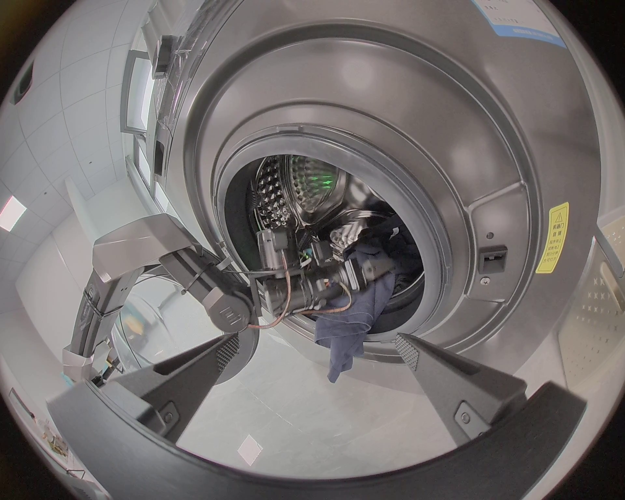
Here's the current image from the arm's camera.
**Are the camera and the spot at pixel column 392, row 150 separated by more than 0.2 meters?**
no

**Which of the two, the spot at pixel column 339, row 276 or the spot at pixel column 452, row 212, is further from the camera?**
spot at pixel column 339, row 276

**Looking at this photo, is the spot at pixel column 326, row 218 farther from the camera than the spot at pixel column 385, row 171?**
yes

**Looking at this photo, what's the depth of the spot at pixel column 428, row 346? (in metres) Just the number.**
0.068

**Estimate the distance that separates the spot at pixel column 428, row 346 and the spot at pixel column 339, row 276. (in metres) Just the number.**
0.166

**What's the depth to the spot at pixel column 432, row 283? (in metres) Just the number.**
0.125

